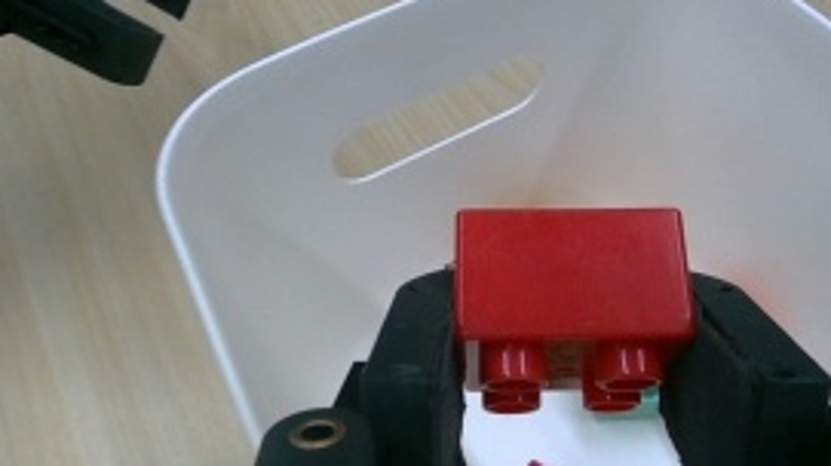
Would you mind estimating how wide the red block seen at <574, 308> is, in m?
About 0.031 metres
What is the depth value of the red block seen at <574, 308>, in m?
About 0.088 metres
